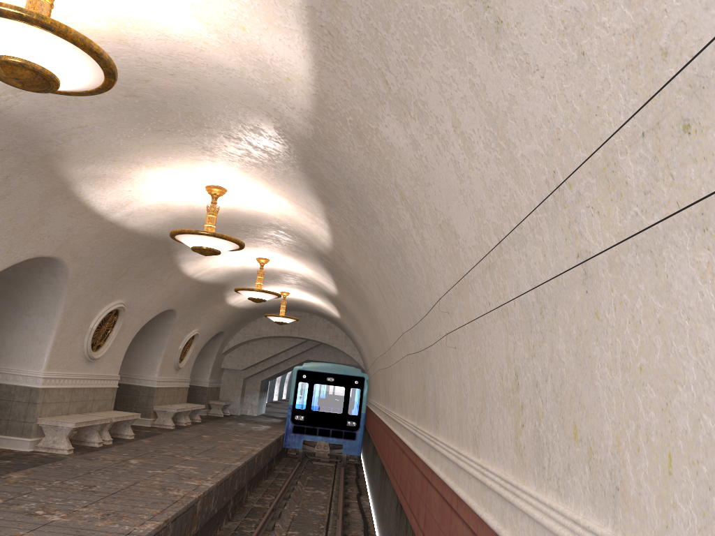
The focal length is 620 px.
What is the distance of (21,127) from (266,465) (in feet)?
38.8

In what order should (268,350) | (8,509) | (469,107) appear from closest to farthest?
1. (469,107)
2. (8,509)
3. (268,350)

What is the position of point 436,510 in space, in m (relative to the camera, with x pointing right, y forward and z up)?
(0.59, 4.59, -1.80)

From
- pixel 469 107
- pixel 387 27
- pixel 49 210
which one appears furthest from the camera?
pixel 49 210

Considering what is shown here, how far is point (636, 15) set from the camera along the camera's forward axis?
128 centimetres

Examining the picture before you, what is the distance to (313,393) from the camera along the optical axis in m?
17.2

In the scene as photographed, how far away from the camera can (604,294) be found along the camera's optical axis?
170cm

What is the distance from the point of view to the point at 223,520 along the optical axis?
34.4ft

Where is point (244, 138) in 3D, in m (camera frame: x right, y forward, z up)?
(-1.17, 6.40, 1.34)

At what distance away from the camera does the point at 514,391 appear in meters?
2.66

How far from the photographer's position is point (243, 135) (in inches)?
249

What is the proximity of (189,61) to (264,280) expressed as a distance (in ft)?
36.8

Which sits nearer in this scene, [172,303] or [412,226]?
[412,226]

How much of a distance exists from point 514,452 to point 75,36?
3123mm

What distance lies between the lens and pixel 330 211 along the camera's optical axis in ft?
23.5

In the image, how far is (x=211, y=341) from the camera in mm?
21405

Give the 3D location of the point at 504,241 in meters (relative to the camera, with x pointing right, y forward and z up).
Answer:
(0.60, 2.54, 0.11)

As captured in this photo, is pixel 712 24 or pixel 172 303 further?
pixel 172 303

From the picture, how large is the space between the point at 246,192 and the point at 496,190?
21.1 feet

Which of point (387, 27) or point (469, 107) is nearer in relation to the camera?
point (469, 107)

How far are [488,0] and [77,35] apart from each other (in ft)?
8.21

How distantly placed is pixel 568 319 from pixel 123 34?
426 centimetres

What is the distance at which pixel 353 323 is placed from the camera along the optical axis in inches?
630
